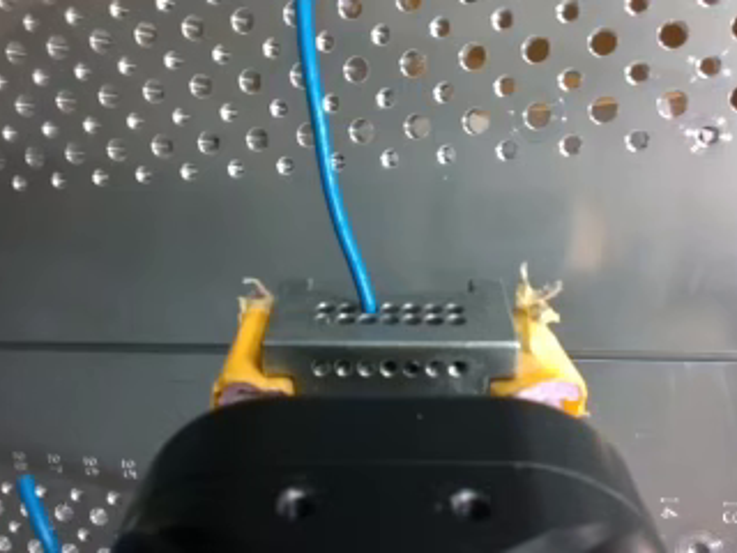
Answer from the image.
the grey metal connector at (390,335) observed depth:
0.112 m.
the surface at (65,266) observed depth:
0.293 m.
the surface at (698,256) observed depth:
0.218 m.
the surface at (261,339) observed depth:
0.119 m.
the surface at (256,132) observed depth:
0.257 m.
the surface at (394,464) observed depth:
0.077 m.
